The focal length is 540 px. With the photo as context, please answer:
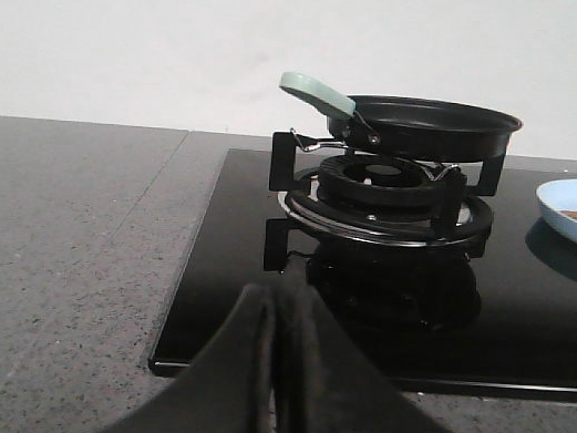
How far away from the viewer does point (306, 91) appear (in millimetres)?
343

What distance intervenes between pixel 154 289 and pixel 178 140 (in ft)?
1.23

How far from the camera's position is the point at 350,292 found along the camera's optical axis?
1.095 feet

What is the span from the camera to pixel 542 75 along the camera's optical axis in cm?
70.8

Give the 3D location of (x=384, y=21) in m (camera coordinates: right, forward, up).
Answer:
(0.121, 0.679, 0.245)

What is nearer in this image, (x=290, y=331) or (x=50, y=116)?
(x=290, y=331)

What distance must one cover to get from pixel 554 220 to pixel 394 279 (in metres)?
0.17

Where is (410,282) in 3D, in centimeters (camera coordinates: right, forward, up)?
(7.8, 35.2, -4.3)

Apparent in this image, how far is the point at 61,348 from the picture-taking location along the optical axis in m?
0.27

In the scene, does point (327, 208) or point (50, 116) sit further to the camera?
point (50, 116)

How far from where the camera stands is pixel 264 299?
112 millimetres

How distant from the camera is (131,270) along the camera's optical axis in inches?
13.67

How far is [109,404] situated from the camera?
0.23 meters

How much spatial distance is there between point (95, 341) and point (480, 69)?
1.987ft

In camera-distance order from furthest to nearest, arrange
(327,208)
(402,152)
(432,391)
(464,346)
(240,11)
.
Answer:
1. (240,11)
2. (327,208)
3. (402,152)
4. (464,346)
5. (432,391)

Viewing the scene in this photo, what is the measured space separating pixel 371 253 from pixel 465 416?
158 millimetres

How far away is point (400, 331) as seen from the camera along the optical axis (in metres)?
0.30

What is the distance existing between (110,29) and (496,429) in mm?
629

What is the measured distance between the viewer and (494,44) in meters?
0.69

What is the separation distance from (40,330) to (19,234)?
13.2cm

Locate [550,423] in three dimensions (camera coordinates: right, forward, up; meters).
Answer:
(0.116, 0.245, -0.091)

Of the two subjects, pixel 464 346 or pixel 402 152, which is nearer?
pixel 464 346

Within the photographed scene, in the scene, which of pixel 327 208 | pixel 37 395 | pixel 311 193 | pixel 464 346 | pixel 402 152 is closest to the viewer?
pixel 37 395
